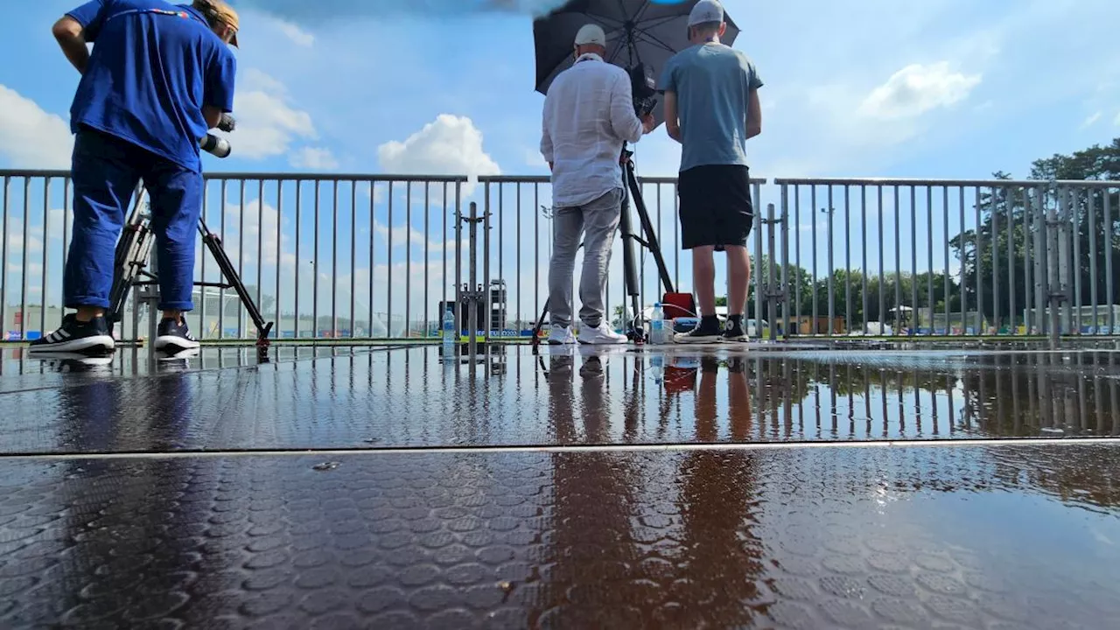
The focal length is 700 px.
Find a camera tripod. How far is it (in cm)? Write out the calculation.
Position in the image: (630, 252)
Edge pixels: (627, 338), (632, 151)
Size in pixels = sqrt((632 - 627)^2 + (338 - 151)^2) = 187 px
Physical size: about 118.8 cm
Distance from the camera = focal length * physical size / size in pixels = 700 * 118.8 / 187 = 444.7 cm
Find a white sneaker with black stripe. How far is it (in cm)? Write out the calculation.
Position in the image: (76, 338)
Edge pixels: (31, 343), (111, 334)
Size in pixels = sqrt((111 - 31)^2 + (343 - 334)^2) = 81 px
Physical size: about 31.6 cm
Distance from the camera = focal length * physical size / size in pixels = 700 * 31.6 / 81 = 273.1 cm
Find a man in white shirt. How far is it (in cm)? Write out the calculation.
Position in the image: (586, 180)
Edge pixels: (579, 339), (592, 24)
Size in pixels = sqrt((592 - 579)^2 + (339 - 24)^2) = 315 px
Physical size: about 159.4 cm
Distance from the camera = focal length * physical size / size in pixels = 700 * 159.4 / 315 = 354.2 cm
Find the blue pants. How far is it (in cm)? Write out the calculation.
Position in the image: (112, 207)
Edge pixels: (115, 136), (161, 308)
Size in pixels = sqrt((161 - 115)^2 + (308 - 136)^2) = 178 px
Physical size: about 69.6 cm
Distance from the camera = focal length * physical size / size in pixels = 700 * 69.6 / 178 = 273.7 cm
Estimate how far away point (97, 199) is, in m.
2.69
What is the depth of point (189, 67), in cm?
289.4
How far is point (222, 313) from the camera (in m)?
5.86
